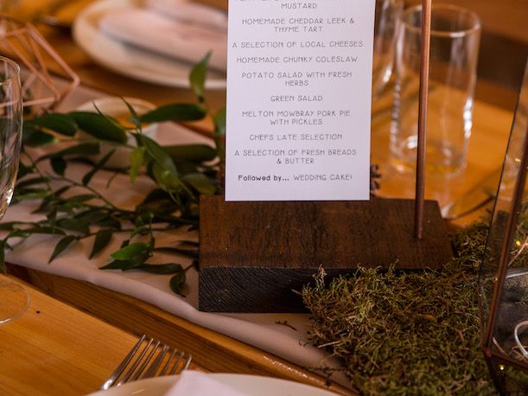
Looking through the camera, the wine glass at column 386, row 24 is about 1.284 meters away.
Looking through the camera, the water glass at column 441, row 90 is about 1.332 meters away.
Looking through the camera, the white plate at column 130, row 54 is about 1.463 meters away.
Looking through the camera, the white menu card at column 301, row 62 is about 1.088 meters away.
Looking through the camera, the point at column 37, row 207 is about 1.195 meters away.
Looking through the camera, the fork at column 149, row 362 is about 1.035 meters away.
